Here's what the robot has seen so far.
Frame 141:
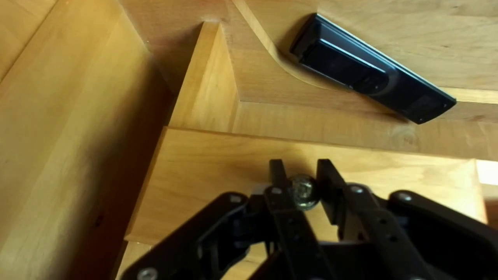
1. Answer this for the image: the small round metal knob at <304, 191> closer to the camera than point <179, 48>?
Yep
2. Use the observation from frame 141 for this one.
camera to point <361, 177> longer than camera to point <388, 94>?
Nope
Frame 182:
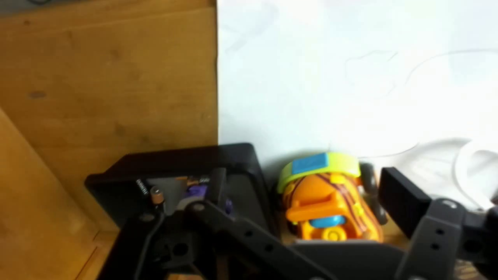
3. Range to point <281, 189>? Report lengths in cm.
24.9 centimetres
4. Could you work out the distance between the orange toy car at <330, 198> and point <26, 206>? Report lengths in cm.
34.0 centimetres
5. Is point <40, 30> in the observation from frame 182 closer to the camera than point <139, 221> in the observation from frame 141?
Nope
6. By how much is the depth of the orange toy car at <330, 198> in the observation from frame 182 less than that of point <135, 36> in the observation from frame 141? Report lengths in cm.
8.8 centimetres
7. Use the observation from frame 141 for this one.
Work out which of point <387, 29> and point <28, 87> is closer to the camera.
Point <28, 87>
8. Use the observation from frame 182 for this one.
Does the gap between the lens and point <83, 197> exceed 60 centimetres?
Nope
